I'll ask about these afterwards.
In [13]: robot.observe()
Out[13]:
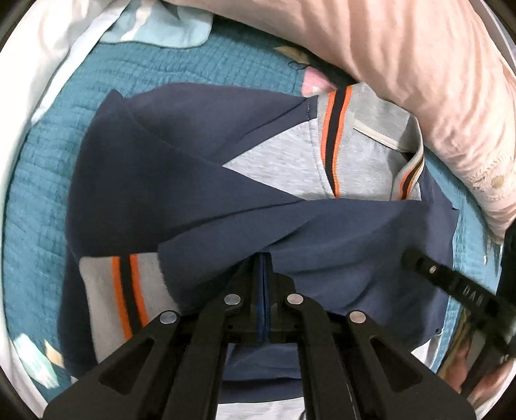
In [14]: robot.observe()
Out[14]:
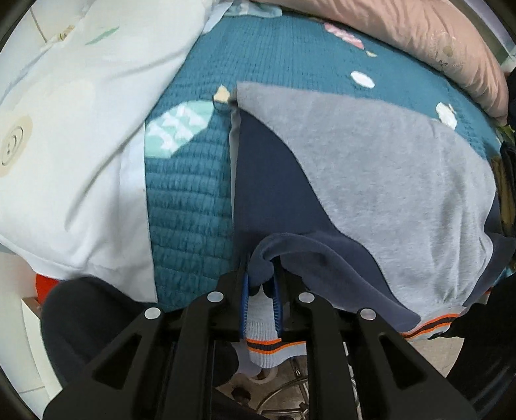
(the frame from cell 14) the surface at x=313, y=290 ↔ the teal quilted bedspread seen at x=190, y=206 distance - 11.9 centimeters
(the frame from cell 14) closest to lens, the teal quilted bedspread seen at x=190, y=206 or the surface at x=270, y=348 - the surface at x=270, y=348
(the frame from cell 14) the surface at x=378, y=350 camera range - 4.5 centimeters
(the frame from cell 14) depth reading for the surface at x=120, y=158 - 17.0 centimeters
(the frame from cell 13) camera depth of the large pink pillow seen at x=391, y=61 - 10.1 centimeters
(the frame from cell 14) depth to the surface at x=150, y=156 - 18.2 centimeters
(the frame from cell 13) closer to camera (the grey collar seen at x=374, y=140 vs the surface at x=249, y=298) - the surface at x=249, y=298
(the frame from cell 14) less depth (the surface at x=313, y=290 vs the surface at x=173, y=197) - the surface at x=313, y=290
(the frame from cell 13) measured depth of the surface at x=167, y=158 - 10.3 centimeters
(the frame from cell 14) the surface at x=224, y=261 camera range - 16.1 centimeters
